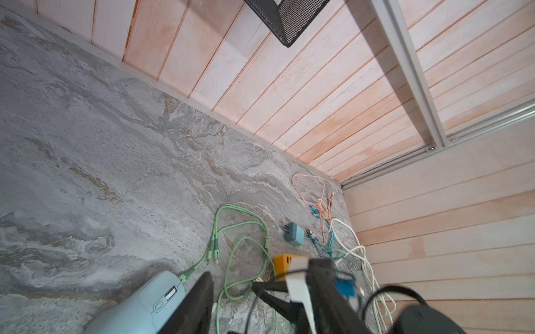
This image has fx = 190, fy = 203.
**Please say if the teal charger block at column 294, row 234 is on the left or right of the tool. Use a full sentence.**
With respect to the fingers, the teal charger block at column 294, row 234 is located on the right.

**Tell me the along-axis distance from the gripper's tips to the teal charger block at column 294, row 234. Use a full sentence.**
The forward distance from the fingertips along the gripper's pointing direction to the teal charger block at column 294, row 234 is 275 millimeters.

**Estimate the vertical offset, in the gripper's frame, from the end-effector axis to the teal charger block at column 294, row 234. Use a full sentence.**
In the gripper's frame, the vertical correction needed to align with the teal charger block at column 294, row 234 is 245 millimeters down.

